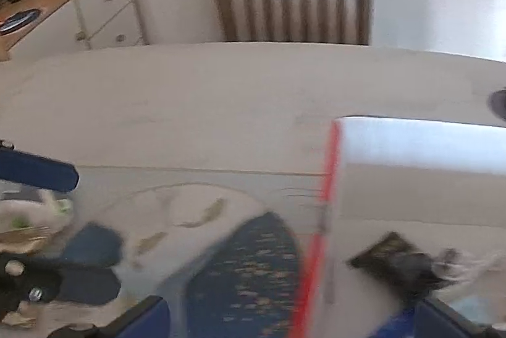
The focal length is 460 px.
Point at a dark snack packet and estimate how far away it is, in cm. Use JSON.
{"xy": [391, 253], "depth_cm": 35.8}
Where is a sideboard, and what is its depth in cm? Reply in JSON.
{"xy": [70, 8], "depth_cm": 98.7}
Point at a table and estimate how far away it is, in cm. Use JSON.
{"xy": [253, 103], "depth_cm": 57.8}
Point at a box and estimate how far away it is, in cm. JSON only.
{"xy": [479, 175], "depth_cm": 36.9}
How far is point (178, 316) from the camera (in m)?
0.366
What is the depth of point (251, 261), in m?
0.403
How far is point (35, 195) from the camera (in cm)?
41.6
